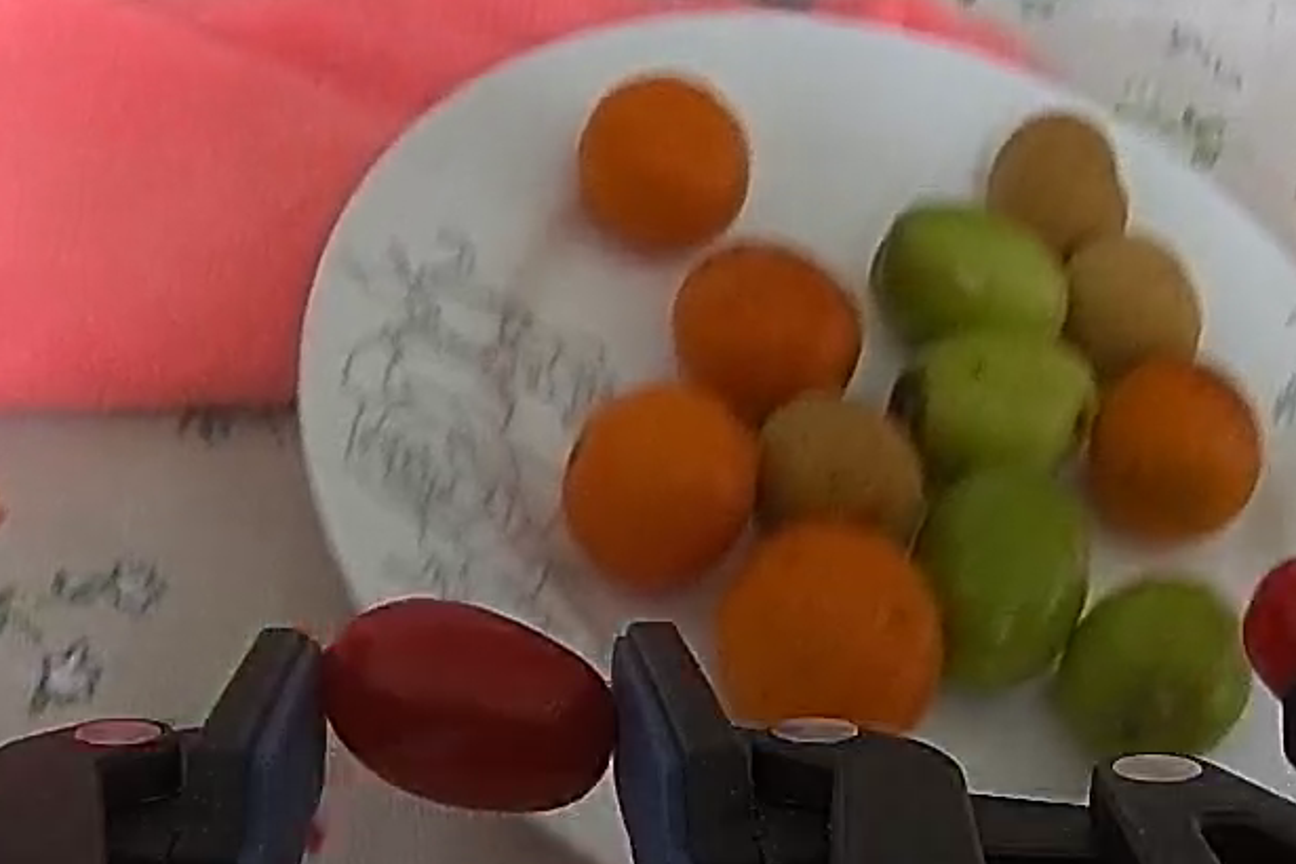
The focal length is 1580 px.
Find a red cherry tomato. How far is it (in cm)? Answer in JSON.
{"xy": [470, 702], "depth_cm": 13.2}
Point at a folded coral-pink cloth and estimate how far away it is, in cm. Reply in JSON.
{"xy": [60, 203], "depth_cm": 26.4}
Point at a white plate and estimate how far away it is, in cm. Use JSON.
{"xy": [439, 308], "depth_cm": 26.1}
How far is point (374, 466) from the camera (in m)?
0.23
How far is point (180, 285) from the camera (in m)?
0.26
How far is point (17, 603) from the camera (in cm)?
23.2
